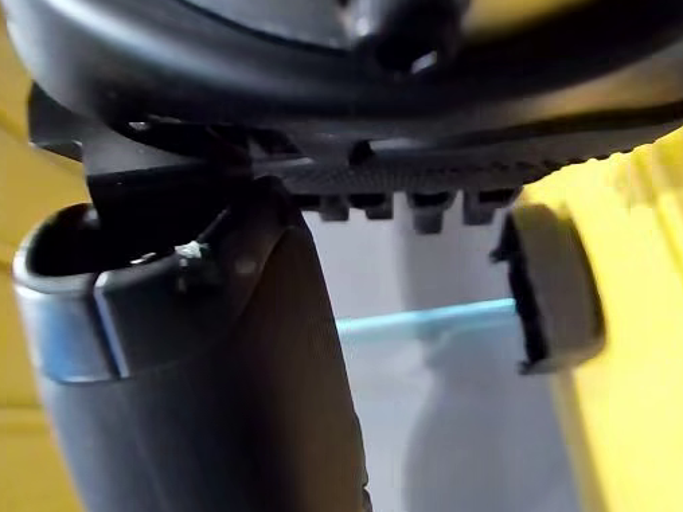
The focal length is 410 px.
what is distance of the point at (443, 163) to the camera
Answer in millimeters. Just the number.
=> 71
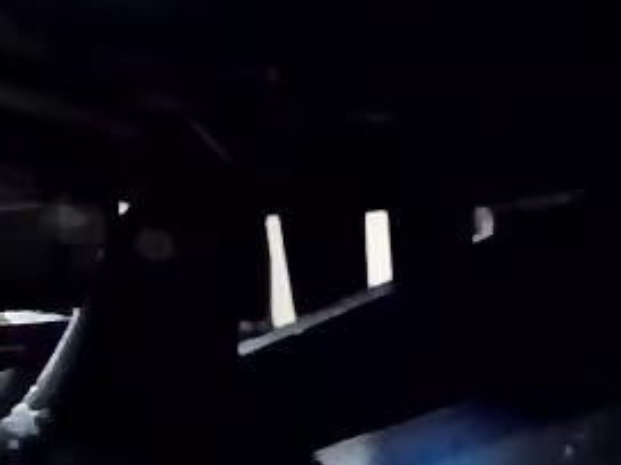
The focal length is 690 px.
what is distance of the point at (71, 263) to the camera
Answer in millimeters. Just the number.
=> 76
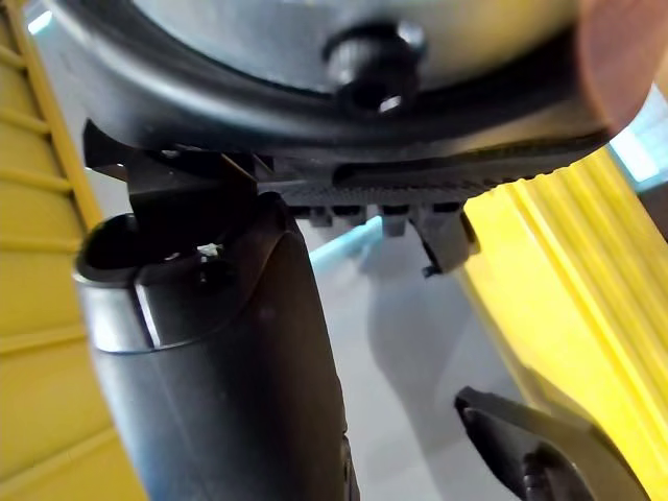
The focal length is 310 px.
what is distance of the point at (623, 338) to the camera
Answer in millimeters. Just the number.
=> 139
